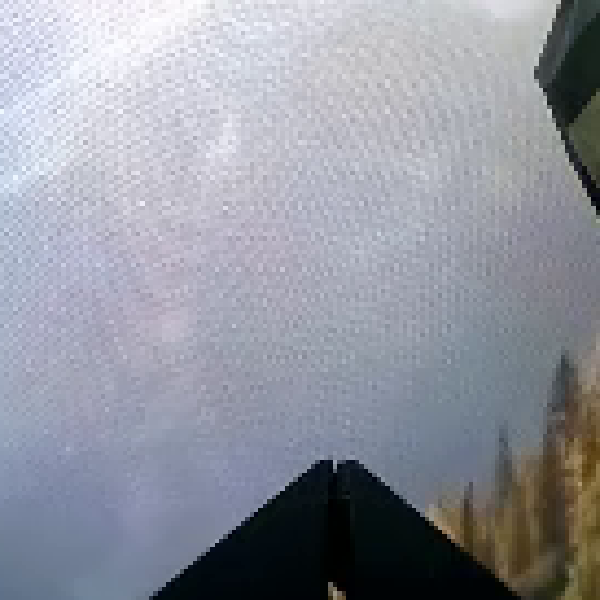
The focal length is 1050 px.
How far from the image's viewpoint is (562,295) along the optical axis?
339 millimetres

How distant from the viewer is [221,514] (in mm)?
313

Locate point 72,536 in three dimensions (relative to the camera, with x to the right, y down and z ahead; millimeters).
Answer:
(-65, 68, 301)

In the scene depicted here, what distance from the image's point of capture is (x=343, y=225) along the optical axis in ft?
1.04

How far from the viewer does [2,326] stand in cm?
29.2

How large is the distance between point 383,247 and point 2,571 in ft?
0.48

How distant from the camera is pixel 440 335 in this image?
0.33 metres

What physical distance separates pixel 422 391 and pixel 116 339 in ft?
0.32

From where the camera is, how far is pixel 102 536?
303mm

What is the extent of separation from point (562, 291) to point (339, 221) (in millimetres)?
79

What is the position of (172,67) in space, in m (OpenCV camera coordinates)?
(-0.036, -0.066, 0.299)

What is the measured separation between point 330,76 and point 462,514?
0.14m

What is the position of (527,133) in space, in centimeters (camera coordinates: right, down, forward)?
(7.2, -5.3, 33.2)

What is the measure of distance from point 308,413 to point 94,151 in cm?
10.0

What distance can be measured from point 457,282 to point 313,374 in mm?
54

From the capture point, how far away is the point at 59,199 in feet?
0.96

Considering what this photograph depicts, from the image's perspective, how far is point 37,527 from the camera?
0.979 ft

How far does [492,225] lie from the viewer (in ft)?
1.08
